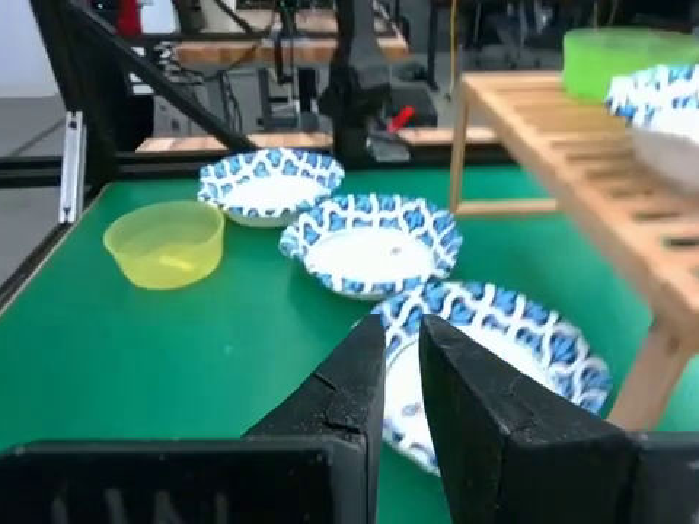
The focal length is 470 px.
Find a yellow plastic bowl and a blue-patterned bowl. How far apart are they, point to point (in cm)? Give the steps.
Yellow plastic bowl: pixel (162, 242), depth ≈ 53.9 cm
Blue-patterned bowl: pixel (376, 242), depth ≈ 54.2 cm
Difference in the image plane ≈ 24.4 cm
Depth difference = 54.2 − 53.9 = 0.3 cm
Total distance = √(difference in the image plane² + depth difference²) = √(24.4² + 0.3²) = 24.4 cm
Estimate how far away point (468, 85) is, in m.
0.50
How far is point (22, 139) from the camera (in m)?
3.17
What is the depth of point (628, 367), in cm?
38.9
